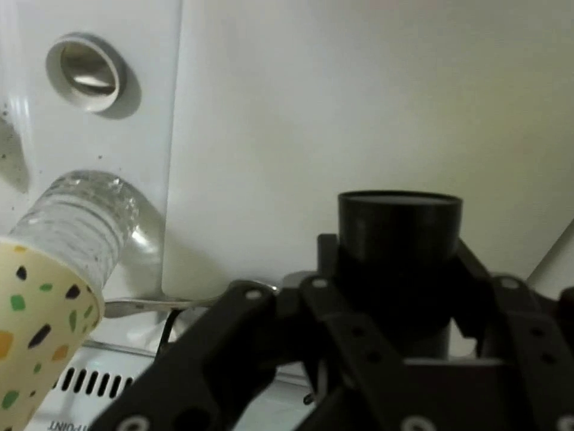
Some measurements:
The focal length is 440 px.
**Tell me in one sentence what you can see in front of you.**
I can see a white surface with a clear plastic item and a cream cup with colourful speckles on the left, a metal utensil handle behind my dark gripper, and a black cylindrical object at the gripper.

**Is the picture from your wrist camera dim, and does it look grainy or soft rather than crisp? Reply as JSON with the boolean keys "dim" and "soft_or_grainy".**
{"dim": true, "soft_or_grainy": true}

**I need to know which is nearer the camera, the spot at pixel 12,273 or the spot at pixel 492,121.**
The spot at pixel 12,273

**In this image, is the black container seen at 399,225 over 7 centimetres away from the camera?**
Yes

